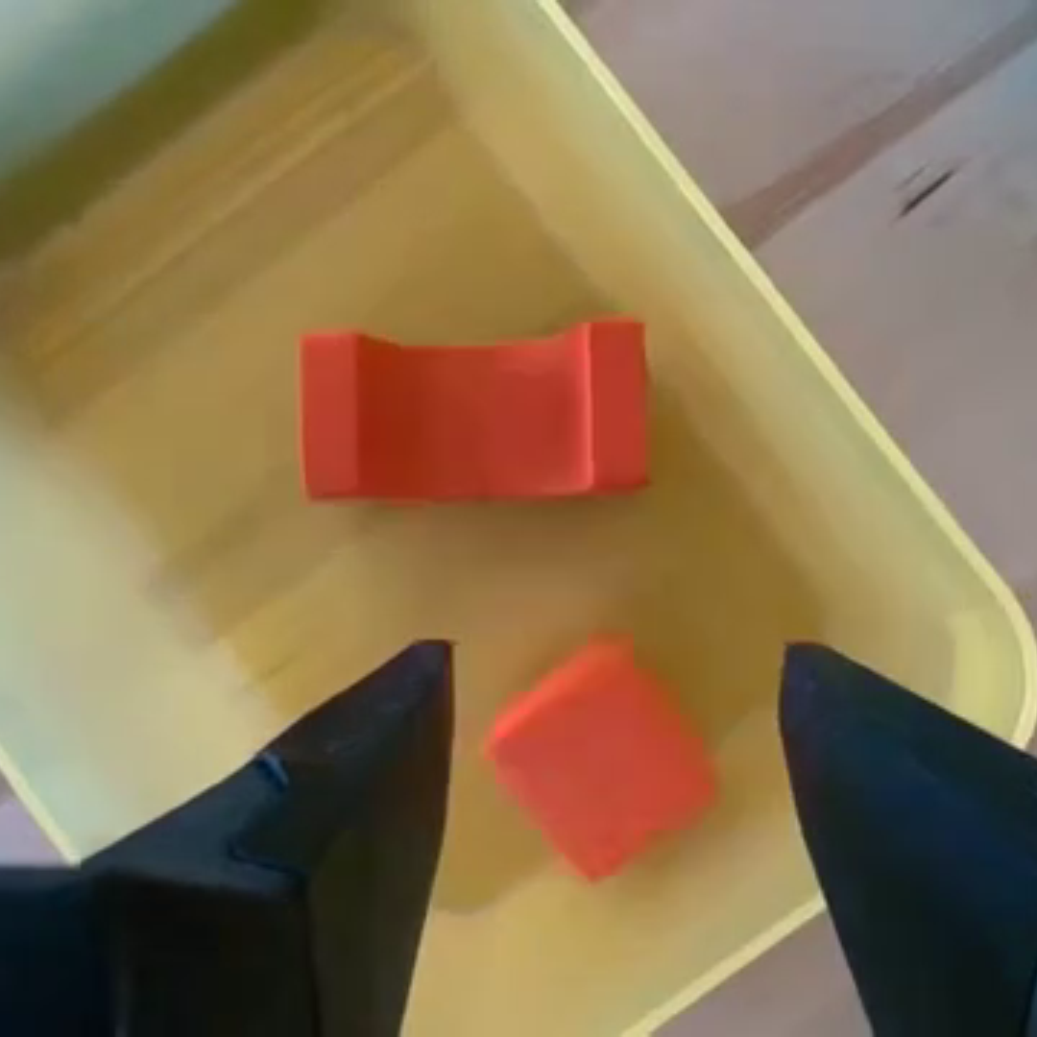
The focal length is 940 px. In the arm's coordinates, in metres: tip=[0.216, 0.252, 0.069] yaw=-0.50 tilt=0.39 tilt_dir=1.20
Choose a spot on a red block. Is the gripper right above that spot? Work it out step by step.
Red block: pixel (436, 422)
Going straight down, the gripper lands at: (621, 636)
Gap right in the picture ≈ -0.033 m
Gap up in the picture ≈ 0.040 m
Picture right, in the arm's axes = (cos(yaw), sin(yaw)) = (cos(-0.50), sin(-0.50)) = (0.878, -0.479)
Picture up, in the arm's axes = (-sin(yaw), cos(yaw)) = (0.479, 0.878)
Move = gap right * picture right + gap up * picture up = -0.033 * (0.878, -0.479) + 0.040 * (0.479, 0.878) = (-0.010, 0.051) m
Target = tip + move = (0.216, 0.252) + (-0.010, 0.051) = (0.206, 0.303) m
Length of the move = sqrt((-0.010)^2 + 0.051^2) = 0.052 m
Lined up (within 0.02 m)? 0.052 >= 0.02, so no
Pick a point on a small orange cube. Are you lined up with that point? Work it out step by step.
Small orange cube: pixel (594, 750)
Going straight down, the gripper lands at: (621, 636)
Gap right in the picture ≈ -0.006 m
Gap up in the picture ≈ -0.019 m
Picture right, in the arm's axes = (cos(yaw), sin(yaw)) = (cos(-0.50), sin(-0.50)) = (0.878, -0.479)
Picture up, in the arm's axes = (-sin(yaw), cos(yaw)) = (0.479, 0.878)
Move = gap right * picture right + gap up * picture up = -0.006 * (0.878, -0.479) + (-0.019) * (0.479, 0.878) = (-0.014, -0.014) m
Target = tip + move = (0.216, 0.252) + (-0.014, -0.014) = (0.202, 0.238) m
Length of the move = sqrt((-0.014)^2 + (-0.014)^2) = 0.01980 m
Lined up (within 0.02 m)? 0.01980 < 0.02, so yes
